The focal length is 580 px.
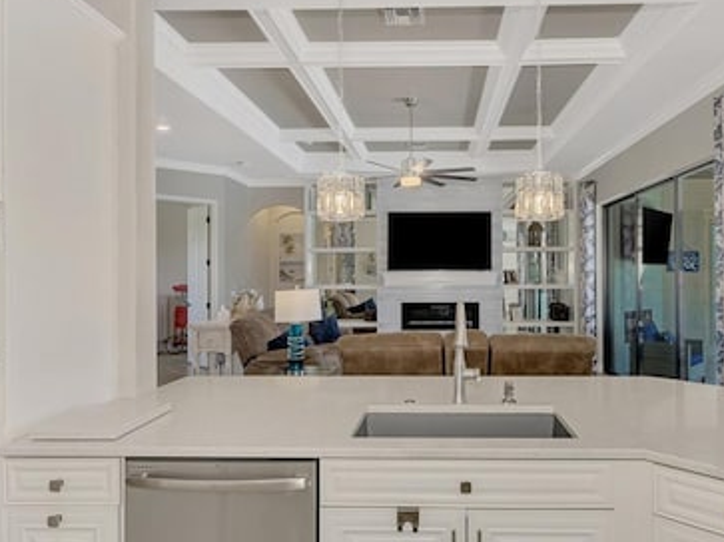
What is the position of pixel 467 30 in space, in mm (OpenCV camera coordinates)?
(726, -1622, 3864)

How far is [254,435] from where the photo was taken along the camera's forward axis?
1878mm

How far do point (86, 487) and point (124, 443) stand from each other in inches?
6.2

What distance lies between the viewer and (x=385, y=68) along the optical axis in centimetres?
460

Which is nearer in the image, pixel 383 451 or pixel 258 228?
pixel 383 451

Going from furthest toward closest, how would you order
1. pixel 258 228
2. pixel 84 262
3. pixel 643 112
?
1. pixel 258 228
2. pixel 643 112
3. pixel 84 262

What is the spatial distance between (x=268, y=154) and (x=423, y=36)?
308 centimetres

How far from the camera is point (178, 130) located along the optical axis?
5.67 meters

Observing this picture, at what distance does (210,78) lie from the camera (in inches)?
187

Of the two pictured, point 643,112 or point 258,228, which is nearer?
point 643,112

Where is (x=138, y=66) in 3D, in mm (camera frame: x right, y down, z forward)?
(-867, -810, 2408)

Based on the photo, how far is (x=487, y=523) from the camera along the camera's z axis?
5.52 ft

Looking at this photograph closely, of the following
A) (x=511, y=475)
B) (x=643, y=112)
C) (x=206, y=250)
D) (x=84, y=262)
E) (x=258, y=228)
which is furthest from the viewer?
(x=258, y=228)

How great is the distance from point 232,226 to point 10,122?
6467 mm

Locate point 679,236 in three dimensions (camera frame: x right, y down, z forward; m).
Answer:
(2.73, -0.30, 4.74)

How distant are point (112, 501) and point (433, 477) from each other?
0.95 meters

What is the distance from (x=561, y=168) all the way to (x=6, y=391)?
6.66 metres

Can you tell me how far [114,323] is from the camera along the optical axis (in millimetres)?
2388

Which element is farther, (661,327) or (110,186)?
(661,327)

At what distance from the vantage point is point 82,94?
222cm

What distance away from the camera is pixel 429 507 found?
171 centimetres

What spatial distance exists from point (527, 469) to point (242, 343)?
441 cm

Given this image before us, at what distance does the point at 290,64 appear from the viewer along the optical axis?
4230 mm
